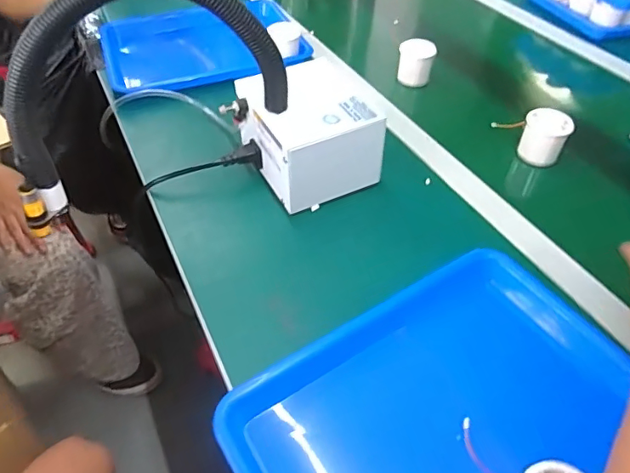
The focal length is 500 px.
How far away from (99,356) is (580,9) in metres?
1.197

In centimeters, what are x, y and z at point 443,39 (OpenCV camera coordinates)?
(29.0, -44.7, 111.8)

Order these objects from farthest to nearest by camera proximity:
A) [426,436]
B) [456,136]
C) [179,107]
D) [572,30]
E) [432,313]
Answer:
[456,136] > [572,30] > [179,107] > [432,313] > [426,436]

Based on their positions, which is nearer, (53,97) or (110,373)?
(53,97)

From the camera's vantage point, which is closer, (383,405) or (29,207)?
(383,405)

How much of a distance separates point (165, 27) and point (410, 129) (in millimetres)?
520

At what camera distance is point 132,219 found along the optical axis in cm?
118.4

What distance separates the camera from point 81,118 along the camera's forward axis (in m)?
0.910

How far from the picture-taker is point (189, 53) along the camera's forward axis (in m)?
0.945

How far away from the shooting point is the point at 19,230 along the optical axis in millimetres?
822

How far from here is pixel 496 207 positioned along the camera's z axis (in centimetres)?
64.0

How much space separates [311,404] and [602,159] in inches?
23.08

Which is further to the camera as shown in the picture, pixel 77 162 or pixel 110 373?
pixel 110 373

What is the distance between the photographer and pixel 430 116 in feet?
3.754

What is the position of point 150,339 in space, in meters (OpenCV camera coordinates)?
(-0.410, 0.251, 1.255)

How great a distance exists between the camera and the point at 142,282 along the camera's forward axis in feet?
4.300

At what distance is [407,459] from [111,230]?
1237mm

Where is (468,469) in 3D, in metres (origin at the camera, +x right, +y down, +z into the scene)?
(0.121, 0.182, 0.414)

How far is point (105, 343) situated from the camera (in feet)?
3.456

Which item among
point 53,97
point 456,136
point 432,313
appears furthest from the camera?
point 456,136

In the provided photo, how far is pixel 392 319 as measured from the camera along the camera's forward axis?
0.485m

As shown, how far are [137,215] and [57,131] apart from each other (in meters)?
0.310

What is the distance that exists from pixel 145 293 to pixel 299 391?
0.933 metres
